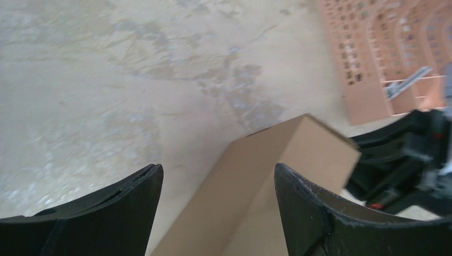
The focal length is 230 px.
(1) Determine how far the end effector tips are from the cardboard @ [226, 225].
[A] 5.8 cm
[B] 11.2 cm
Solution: A
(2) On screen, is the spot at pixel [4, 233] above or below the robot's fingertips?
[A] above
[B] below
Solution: B
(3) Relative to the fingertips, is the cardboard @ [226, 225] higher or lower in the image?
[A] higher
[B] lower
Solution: B
